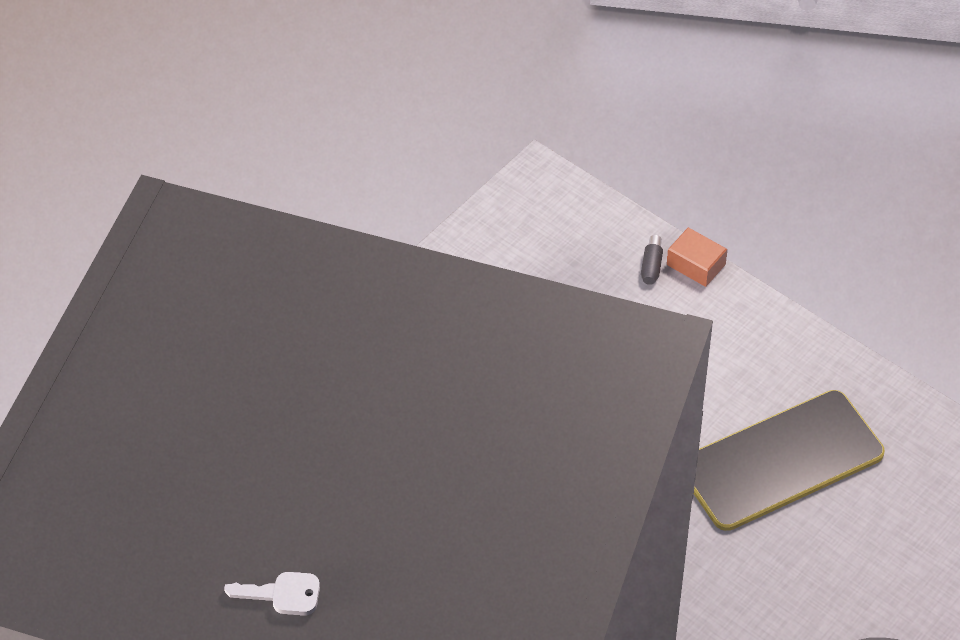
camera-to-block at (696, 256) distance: 6 feet
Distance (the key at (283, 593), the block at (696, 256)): 3 feet
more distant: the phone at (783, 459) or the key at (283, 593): the phone
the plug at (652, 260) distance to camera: 6 feet
